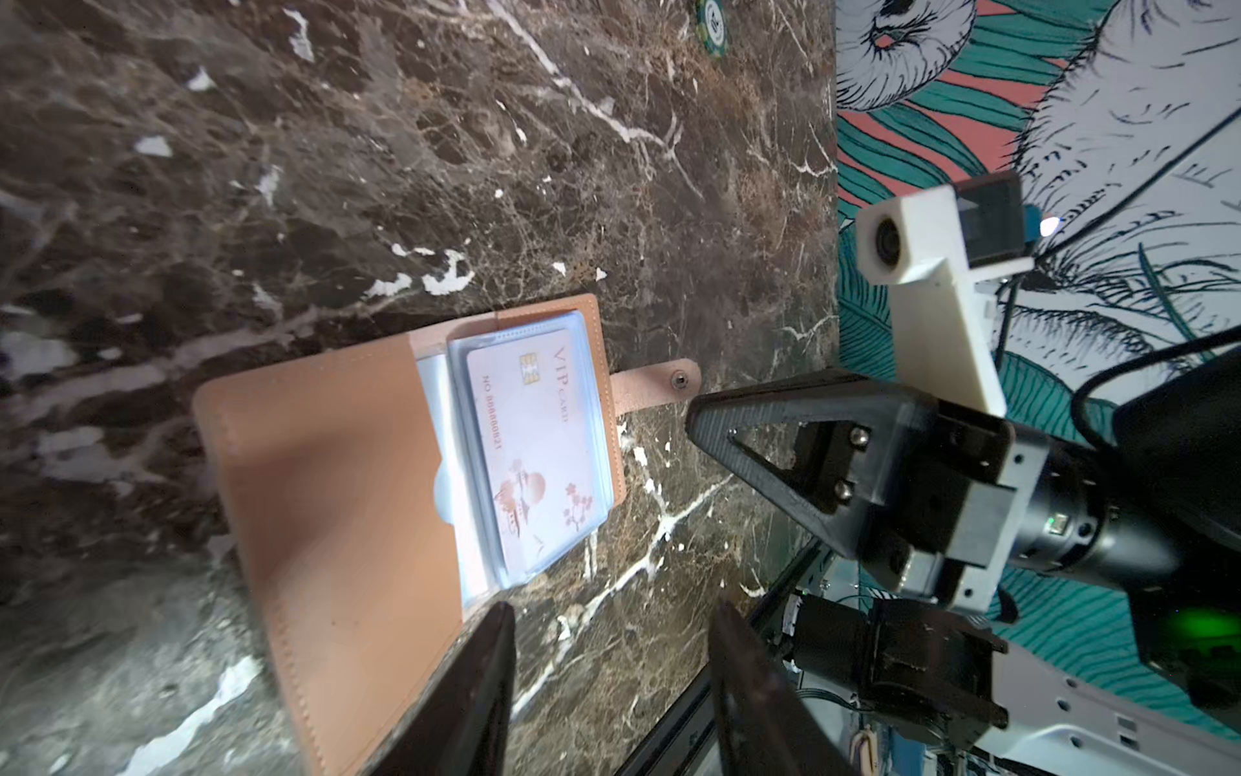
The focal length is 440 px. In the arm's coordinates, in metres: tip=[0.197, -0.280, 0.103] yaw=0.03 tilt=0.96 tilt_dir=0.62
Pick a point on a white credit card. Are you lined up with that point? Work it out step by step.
White credit card: at (527, 386)
Spot straight below the gripper: (420, 540)
Error right in the image: about 0.045 m
Error up in the image: about 0.048 m
Image right, in the arm's axes = (cos(yaw), sin(yaw)) = (cos(0.03), sin(0.03)) = (1.000, 0.030)
Image up, in the arm's axes = (-sin(yaw), cos(yaw)) = (-0.030, 1.000)
Move = error right * image right + error up * image up = 0.045 * (1.000, 0.030) + 0.048 * (-0.030, 1.000) = (0.044, 0.049) m
New position = tip + move = (0.197, -0.280) + (0.044, 0.049) = (0.241, -0.231) m
Distance to move = sqrt(0.044^2 + 0.049^2) = 0.066 m
Lined up (within 0.02 m)? 0.066 >= 0.02, so no
